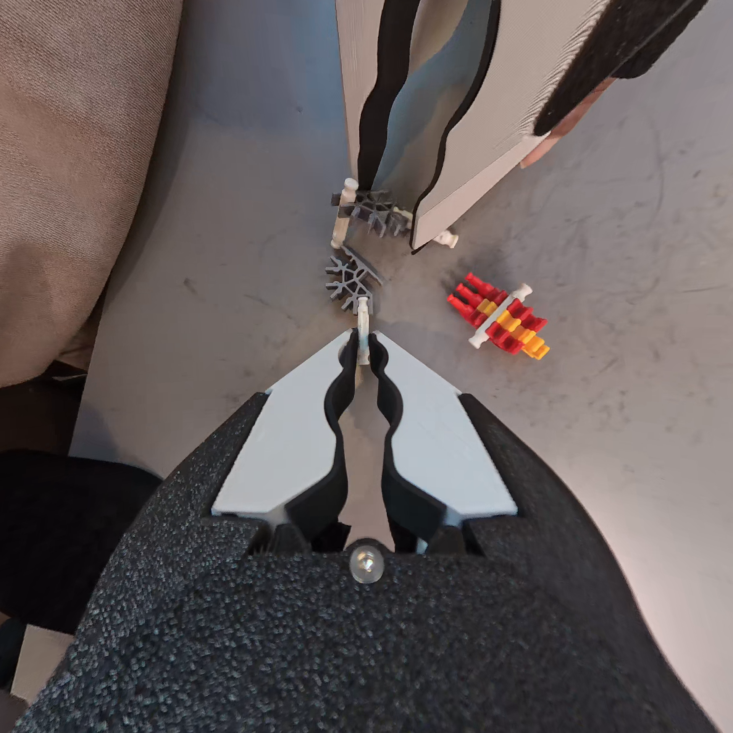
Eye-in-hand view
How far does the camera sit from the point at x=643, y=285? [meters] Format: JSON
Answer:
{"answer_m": 0.138}
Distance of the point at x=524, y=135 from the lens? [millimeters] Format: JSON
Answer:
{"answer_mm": 86}
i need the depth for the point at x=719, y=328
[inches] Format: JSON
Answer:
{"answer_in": 5.3}
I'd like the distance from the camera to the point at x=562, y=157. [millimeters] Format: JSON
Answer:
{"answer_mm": 135}
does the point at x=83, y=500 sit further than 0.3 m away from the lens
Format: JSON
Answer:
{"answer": false}
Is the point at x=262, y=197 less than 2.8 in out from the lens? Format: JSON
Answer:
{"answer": false}
